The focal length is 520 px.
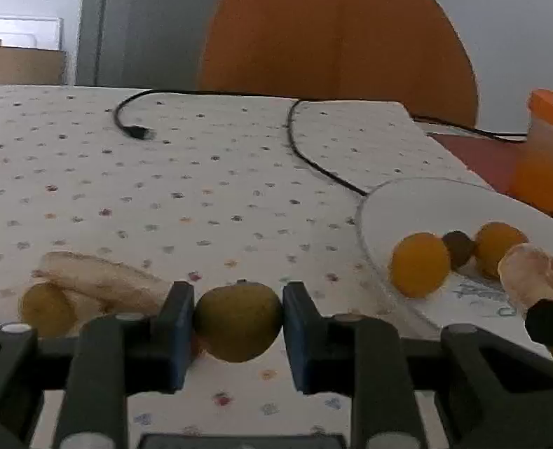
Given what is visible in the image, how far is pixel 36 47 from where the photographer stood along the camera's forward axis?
147.8cm

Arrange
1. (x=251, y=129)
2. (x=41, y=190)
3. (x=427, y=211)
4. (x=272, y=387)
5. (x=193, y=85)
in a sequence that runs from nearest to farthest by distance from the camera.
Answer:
(x=272, y=387), (x=41, y=190), (x=427, y=211), (x=251, y=129), (x=193, y=85)

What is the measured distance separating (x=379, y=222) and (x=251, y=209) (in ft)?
0.309

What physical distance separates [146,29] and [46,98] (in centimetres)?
125.9

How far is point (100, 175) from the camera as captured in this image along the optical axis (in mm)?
369

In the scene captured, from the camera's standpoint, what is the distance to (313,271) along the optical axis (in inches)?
12.95

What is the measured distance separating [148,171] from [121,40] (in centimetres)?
138.5

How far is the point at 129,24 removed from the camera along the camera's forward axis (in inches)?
61.67

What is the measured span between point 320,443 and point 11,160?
0.368m

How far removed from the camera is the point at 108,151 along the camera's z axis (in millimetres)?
402

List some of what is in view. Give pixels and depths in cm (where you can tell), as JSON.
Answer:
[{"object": "orange chair", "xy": [338, 33], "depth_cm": 79.1}, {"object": "small greenish-brown fruit", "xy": [238, 321], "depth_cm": 14.0}, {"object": "black cable", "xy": [308, 162]}]

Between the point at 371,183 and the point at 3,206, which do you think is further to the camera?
the point at 371,183

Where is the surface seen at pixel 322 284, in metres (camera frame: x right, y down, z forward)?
(0.029, 0.037, 0.321)

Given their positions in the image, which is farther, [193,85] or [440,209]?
[193,85]

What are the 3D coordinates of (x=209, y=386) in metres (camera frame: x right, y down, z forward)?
(-0.030, 0.076, 0.236)

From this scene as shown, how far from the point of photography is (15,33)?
143.8 centimetres

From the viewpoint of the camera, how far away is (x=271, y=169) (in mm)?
437

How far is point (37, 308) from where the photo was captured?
0.736 feet
